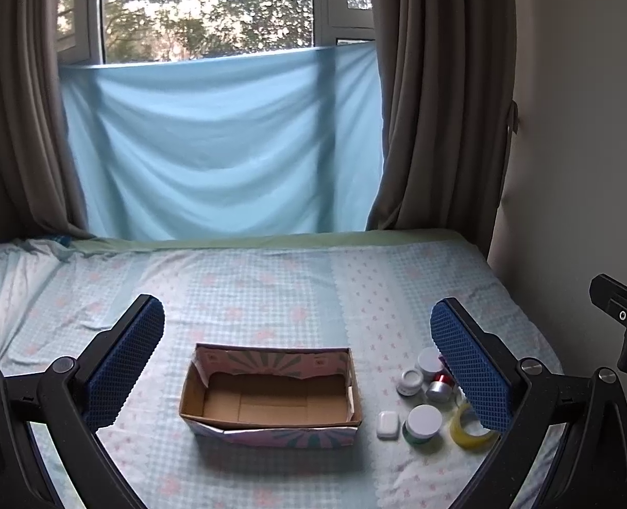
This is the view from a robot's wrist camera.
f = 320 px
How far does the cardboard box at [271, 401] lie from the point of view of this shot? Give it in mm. 593 mm.
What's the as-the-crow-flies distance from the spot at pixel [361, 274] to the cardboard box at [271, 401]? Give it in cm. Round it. 46 cm.
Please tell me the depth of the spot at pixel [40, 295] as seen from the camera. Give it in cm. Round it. 74 cm.
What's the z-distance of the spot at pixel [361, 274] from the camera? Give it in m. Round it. 0.91 m.
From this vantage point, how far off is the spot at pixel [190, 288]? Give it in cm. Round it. 85 cm.
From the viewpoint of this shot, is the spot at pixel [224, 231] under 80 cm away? No.
